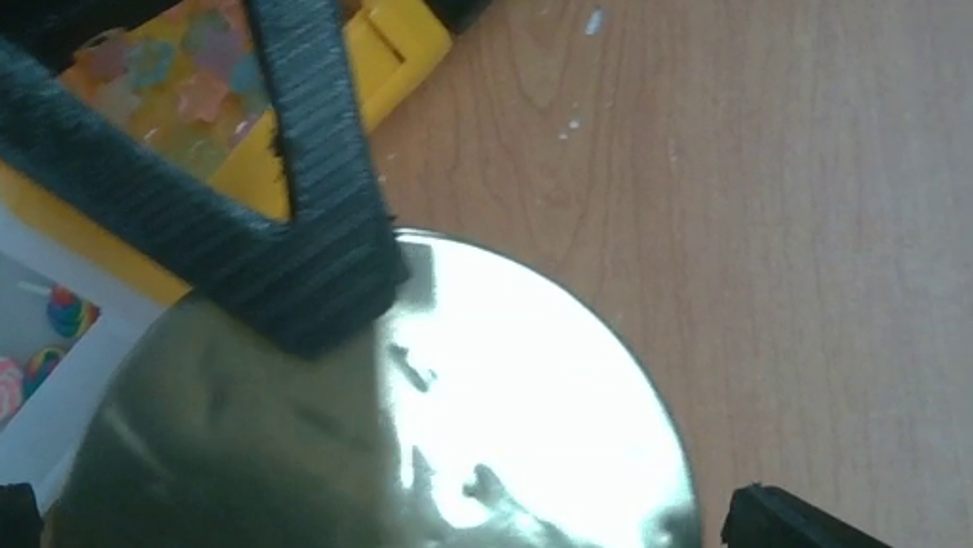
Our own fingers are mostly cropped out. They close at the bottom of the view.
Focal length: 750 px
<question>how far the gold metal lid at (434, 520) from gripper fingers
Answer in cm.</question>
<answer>Around 1.0 centimetres</answer>
